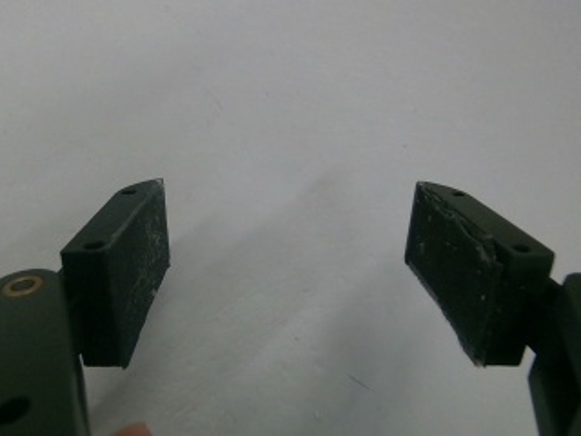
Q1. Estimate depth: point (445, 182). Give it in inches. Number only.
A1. 6.1

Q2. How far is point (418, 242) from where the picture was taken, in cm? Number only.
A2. 10.4

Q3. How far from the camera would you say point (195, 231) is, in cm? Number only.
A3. 12.3

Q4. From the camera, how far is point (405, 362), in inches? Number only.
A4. 4.8

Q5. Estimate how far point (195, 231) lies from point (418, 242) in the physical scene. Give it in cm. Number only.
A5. 6.6

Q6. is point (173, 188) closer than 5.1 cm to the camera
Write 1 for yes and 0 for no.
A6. 0

